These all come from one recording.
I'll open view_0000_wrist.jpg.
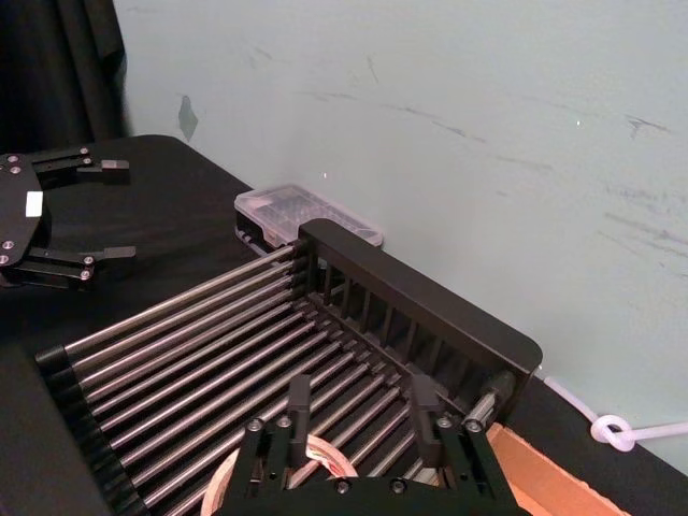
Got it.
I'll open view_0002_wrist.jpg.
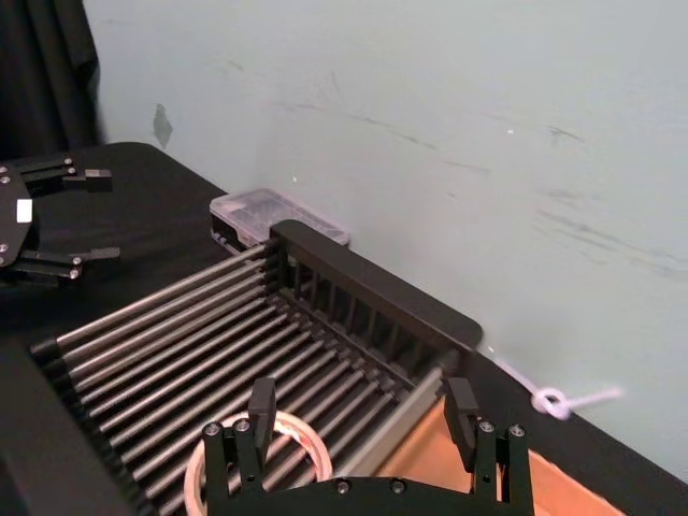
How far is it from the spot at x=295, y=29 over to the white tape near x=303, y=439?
39.6 centimetres
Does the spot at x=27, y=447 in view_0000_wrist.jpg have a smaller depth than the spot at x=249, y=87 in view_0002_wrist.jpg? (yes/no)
yes
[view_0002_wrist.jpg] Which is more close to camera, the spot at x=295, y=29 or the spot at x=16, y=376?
the spot at x=16, y=376
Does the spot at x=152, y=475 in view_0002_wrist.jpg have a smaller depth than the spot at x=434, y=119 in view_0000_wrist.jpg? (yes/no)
yes
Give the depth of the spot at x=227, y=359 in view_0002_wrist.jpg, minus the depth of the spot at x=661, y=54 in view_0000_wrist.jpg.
13.5 centimetres
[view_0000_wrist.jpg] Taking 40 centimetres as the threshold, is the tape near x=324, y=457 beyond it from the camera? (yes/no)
no
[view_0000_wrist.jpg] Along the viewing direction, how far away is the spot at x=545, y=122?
29.2 centimetres
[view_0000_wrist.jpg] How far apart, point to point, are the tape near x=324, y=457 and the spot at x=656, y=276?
24.4 centimetres
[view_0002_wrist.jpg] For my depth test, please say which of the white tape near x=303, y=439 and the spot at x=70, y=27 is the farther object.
the spot at x=70, y=27
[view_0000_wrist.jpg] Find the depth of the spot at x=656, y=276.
27.2 centimetres
